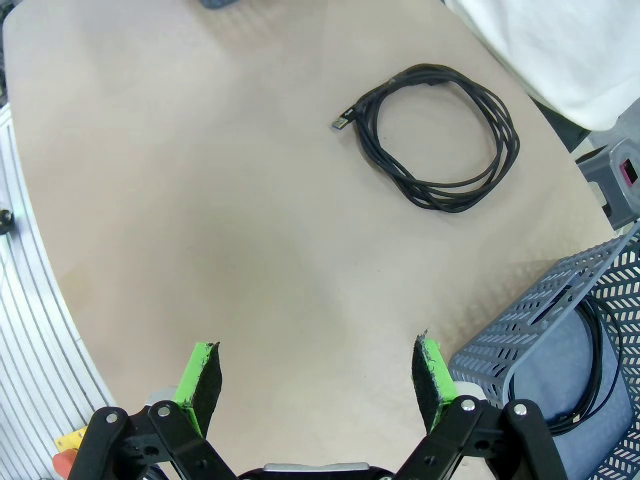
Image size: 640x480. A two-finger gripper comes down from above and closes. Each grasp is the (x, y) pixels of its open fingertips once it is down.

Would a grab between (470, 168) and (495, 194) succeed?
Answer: Yes

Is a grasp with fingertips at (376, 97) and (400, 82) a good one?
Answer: No

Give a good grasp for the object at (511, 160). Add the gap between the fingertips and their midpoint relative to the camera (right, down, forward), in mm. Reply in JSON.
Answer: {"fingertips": [[367, 83], [398, 104]], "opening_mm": 41, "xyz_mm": [68, -168, 365]}

